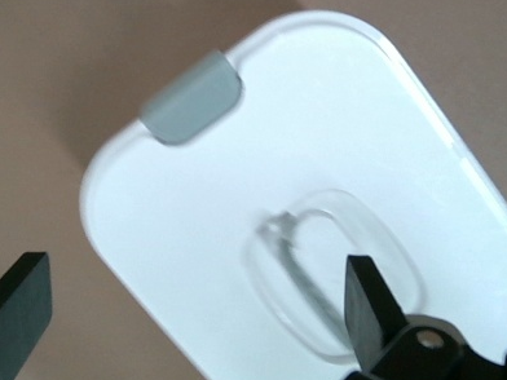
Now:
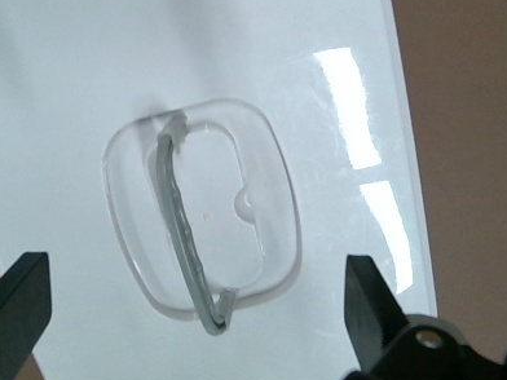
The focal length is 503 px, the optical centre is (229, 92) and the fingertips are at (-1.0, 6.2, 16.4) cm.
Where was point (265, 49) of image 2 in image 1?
[330, 146]
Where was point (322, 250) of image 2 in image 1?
[438, 273]
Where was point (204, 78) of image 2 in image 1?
[293, 183]
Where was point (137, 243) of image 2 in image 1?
[295, 319]
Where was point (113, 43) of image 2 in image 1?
[218, 183]
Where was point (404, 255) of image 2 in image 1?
out of view
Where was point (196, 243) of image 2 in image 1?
[334, 306]
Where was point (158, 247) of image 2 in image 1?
[308, 317]
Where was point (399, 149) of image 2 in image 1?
[466, 177]
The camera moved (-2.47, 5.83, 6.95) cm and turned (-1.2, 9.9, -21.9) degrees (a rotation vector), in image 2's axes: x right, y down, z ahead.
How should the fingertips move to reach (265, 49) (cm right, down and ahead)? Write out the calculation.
Same point in image 1: (330, 146)
Lens distortion: small
Without the rotation = (330, 146) rotated by (1.2, -9.9, 21.9) degrees = (219, 152)
Disparity in y = 152 - 49 = 103 px
Pixels from centre = 152 - 92 = 60 px
Depth = (focal length * move down - pixels from centre * move ahead) / disparity = (503 * 5.83 - 60 * 6.95) / 103 = (2932.49 - 417) / 103 = 2515.49 / 103 = 24.4 cm
Right of the camera = (x - centre x) * depth / focal length = (265 - 229) * 24.4 / 503 = 1.7 cm
Down from the camera = (y - centre y) * depth / focal length = (49 - 92) * 24.4 / 503 = -2.1 cm
Offset = (right, down, depth) - fingertips = (1.7, -2.1, 24.4) - (-1.0, 6.2, 16.4) = (2.7, -8.3, 8.0) cm
If I closed now, would that point be between the fingertips? no
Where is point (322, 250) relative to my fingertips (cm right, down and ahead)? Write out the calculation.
Same point in image 1: (438, 273)
Lens distortion: small
Without the rotation = (438, 273) rotated by (1.2, -9.9, 21.9) degrees = (268, 300)
Disparity in x = 268 - 322 = -54 px
Pixels from centre = 268 - 229 = 39 px
Depth = (focal length * move right - pixels from centre * move ahead) / disparity = (503 * (-2.47) - 39 * 6.95) / (-54) = (-1242.41 - 271.05) / (-54) = -1513.46 / (-54) = 28.0 cm
Right of the camera = (x - centre x) * depth / focal length = (322 - 229) * 28.0 / 503 = 5.2 cm
Down from the camera = (y - centre y) * depth / focal length = (250 - 92) * 28.0 / 503 = 8.8 cm
Offset = (right, down, depth) - fingertips = (5.2, 8.8, 28.0) - (-1.0, 6.2, 16.4) = (6.2, 2.6, 11.6) cm
If I closed now, would that point be between the fingertips? no
